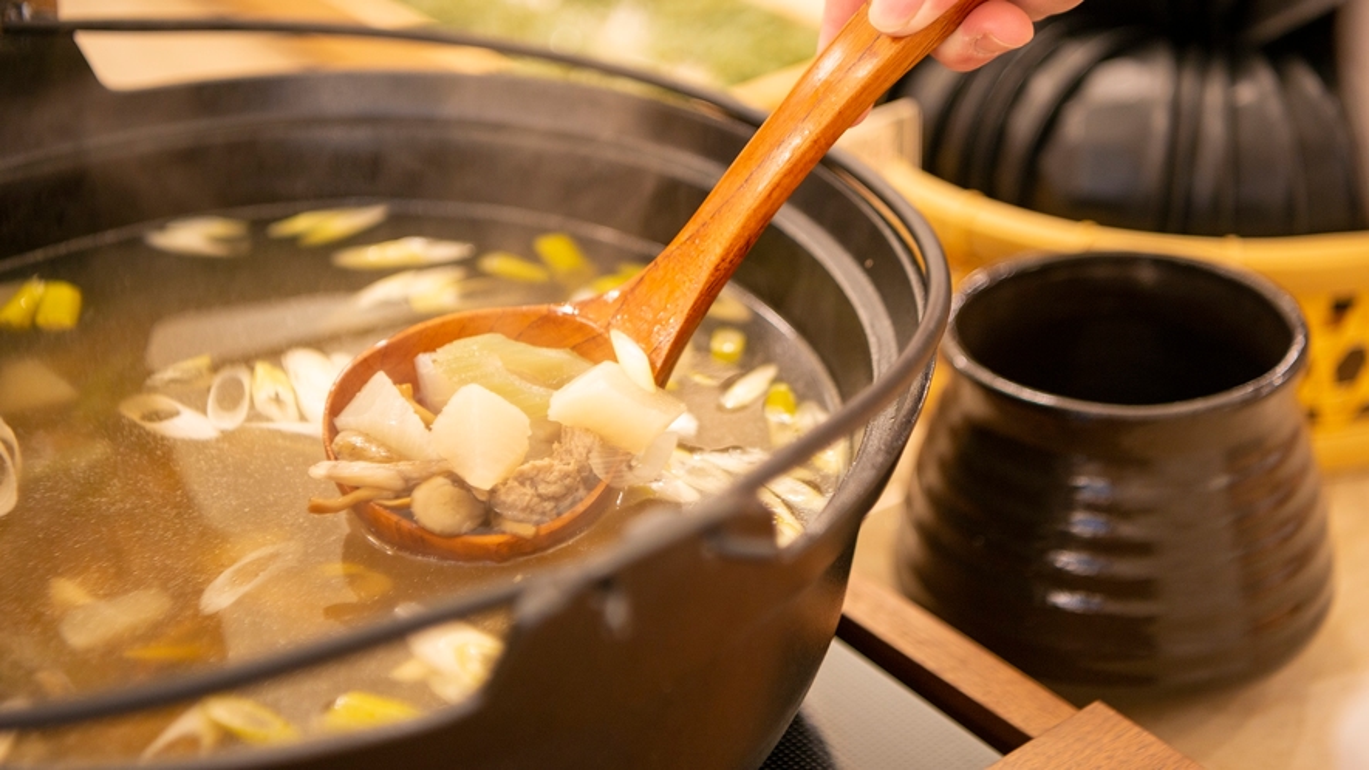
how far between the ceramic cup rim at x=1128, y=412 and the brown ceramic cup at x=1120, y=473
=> 19 mm.
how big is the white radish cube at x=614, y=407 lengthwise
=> 27 mm.
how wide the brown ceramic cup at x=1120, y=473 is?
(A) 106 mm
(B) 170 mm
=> A
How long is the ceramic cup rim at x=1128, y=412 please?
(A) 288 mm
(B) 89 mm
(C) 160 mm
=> B
